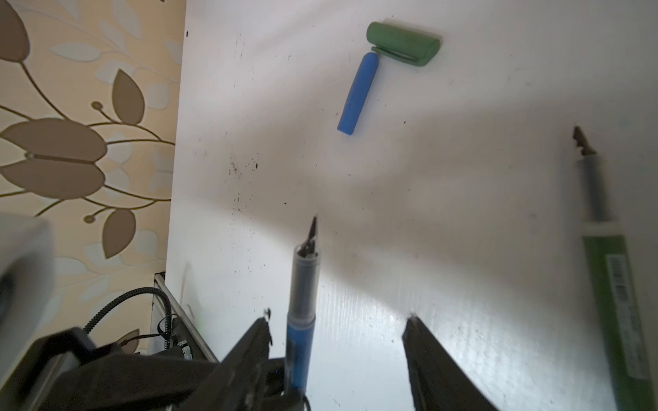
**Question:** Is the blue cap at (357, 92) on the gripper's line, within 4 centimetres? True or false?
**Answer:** False

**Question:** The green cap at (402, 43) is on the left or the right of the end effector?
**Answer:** Right

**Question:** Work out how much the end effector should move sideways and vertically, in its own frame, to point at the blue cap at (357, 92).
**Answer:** 1.8 centimetres to the right, 7.7 centimetres up

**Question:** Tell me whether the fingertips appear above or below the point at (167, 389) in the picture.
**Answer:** Above

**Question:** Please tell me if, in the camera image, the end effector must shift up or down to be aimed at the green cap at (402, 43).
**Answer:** Up

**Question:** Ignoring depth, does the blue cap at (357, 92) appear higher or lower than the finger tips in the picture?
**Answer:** Higher

